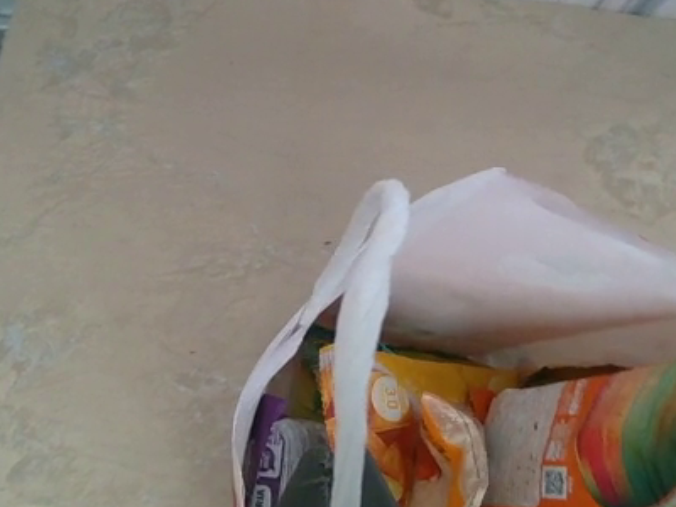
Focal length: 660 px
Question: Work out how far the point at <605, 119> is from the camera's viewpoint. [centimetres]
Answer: Roughly 53.2 cm

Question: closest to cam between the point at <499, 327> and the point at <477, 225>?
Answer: The point at <477, 225>

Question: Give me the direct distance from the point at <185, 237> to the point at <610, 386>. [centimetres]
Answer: Roughly 29.1 cm

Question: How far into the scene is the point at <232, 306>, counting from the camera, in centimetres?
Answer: Roughly 43.5 cm

